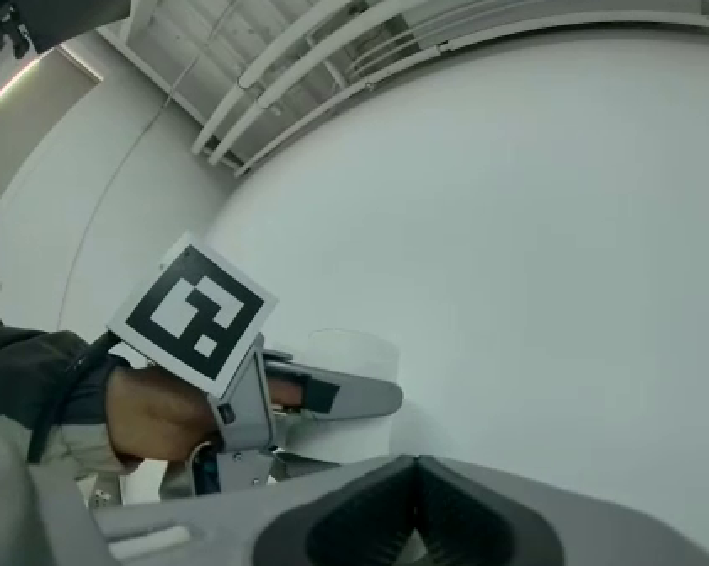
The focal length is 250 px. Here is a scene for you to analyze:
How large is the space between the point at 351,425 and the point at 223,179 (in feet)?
8.49

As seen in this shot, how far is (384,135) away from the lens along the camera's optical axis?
77.9 cm

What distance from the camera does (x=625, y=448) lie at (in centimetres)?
10.6

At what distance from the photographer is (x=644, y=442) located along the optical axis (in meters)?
0.10

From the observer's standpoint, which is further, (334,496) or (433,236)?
(433,236)

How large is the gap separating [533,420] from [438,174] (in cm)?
46.8

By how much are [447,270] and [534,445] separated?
24.6 cm

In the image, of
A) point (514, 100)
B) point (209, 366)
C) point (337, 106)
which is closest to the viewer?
point (209, 366)

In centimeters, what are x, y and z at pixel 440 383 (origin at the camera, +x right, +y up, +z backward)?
(9.4, -11.2, -25.7)

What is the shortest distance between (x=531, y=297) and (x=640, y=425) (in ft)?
0.57

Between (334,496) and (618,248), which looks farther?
(618,248)

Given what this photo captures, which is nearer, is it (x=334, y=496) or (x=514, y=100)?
(x=334, y=496)

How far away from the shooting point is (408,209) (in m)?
0.48

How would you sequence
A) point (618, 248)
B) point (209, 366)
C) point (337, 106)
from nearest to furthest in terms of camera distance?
point (209, 366) < point (618, 248) < point (337, 106)

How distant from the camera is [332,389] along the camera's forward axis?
14.9cm

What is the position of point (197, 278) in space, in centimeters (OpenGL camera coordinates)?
(-7.9, 0.4, -12.6)

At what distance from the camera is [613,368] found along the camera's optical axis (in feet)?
0.49

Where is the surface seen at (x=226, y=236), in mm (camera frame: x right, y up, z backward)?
(-673, 251, -1345)

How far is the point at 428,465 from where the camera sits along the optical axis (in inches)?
3.16

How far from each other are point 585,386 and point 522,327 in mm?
90

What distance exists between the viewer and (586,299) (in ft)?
0.65

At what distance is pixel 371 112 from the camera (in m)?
1.04

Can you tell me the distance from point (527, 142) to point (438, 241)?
0.28 metres
